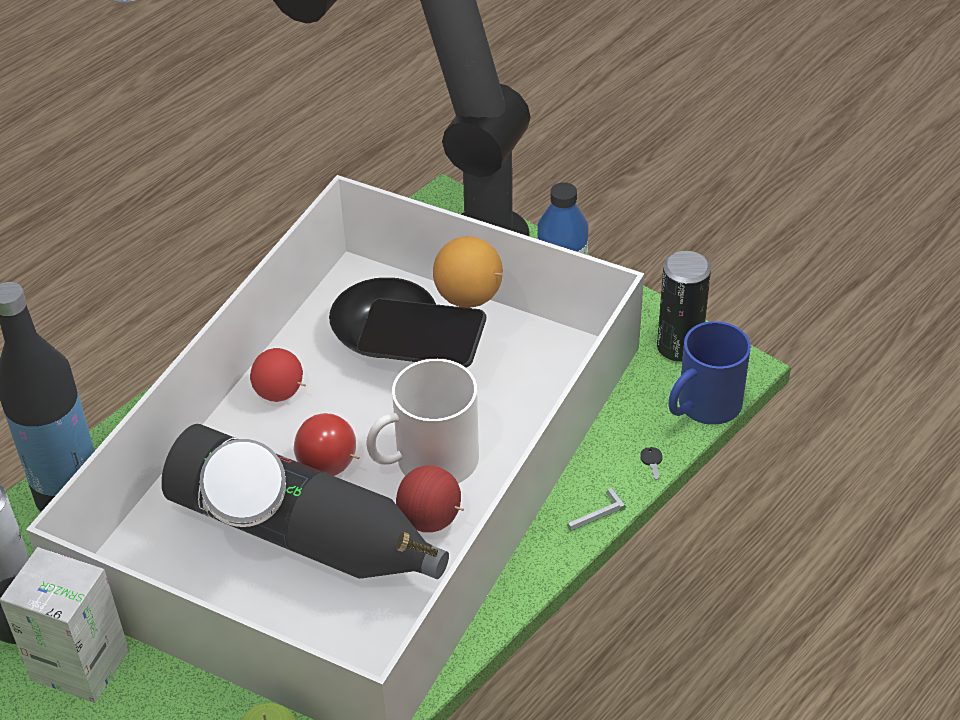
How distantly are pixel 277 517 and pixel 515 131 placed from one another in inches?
21.30

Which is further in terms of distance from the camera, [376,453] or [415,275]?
[415,275]

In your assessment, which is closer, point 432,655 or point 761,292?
point 432,655

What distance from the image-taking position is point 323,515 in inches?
65.03

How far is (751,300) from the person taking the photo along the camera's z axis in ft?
9.511

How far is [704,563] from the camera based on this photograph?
2.501m

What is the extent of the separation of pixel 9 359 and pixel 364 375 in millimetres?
436

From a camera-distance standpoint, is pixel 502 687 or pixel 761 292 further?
pixel 761 292

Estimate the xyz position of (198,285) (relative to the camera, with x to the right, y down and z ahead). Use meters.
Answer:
(-0.508, -0.134, 2.954)

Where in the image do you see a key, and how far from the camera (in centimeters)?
(652, 459), 180.1 centimeters

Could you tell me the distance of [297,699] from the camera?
157.2 centimetres

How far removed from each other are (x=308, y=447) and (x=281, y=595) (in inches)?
6.43

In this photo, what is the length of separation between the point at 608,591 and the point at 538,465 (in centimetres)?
81.5

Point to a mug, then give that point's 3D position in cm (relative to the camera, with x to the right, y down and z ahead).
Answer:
[708, 383], at (25.0, 2.6, 179.3)

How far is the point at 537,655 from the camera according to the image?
2391mm

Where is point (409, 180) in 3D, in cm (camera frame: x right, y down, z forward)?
(-13.5, -34.5, 314.8)

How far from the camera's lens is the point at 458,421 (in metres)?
1.714

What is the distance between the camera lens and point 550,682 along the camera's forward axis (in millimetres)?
2359

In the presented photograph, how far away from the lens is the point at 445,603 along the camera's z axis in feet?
5.128
